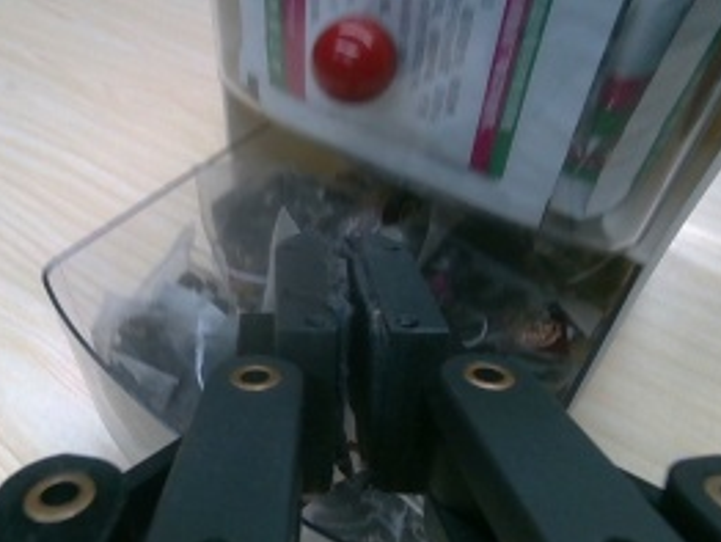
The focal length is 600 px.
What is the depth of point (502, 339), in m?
0.166
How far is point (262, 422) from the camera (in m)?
0.064
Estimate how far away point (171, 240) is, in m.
0.180
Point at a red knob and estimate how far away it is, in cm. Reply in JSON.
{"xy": [356, 59], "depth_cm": 11.4}
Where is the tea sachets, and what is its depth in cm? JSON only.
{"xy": [171, 323], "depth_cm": 15.5}
